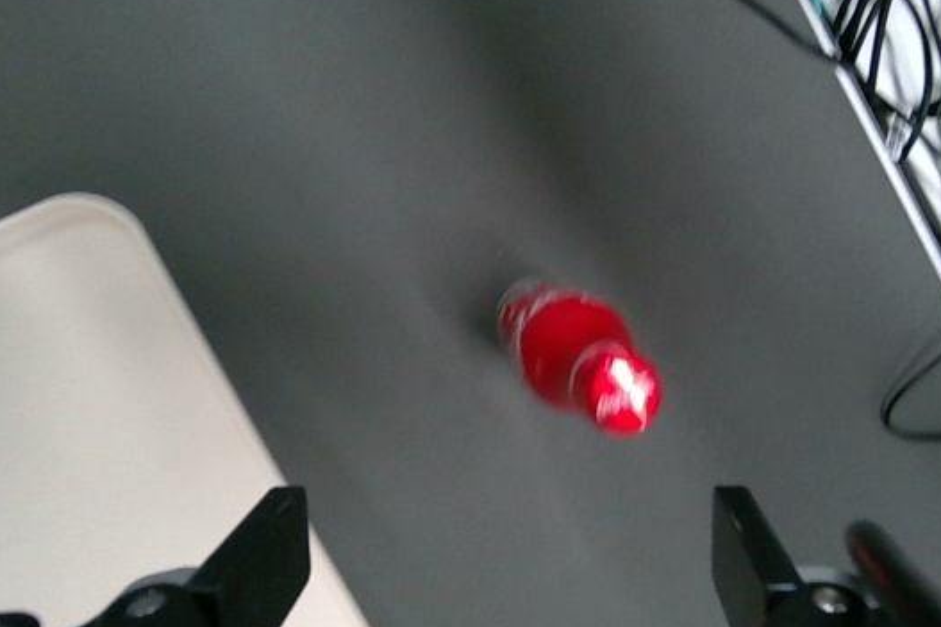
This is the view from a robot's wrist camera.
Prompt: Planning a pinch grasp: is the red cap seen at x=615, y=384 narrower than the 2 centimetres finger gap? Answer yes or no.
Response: no

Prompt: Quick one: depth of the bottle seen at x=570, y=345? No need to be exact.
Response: around 26 centimetres

